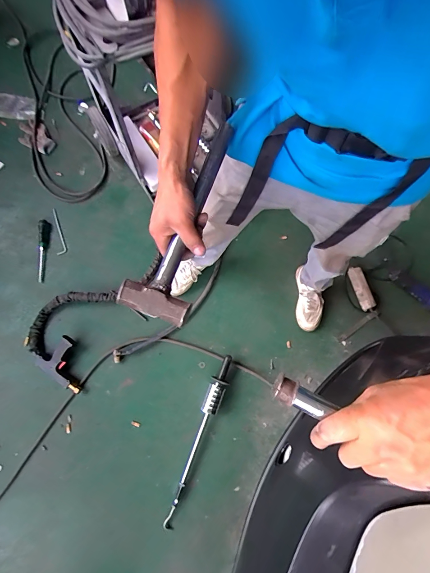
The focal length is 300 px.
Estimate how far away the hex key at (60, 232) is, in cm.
125.5
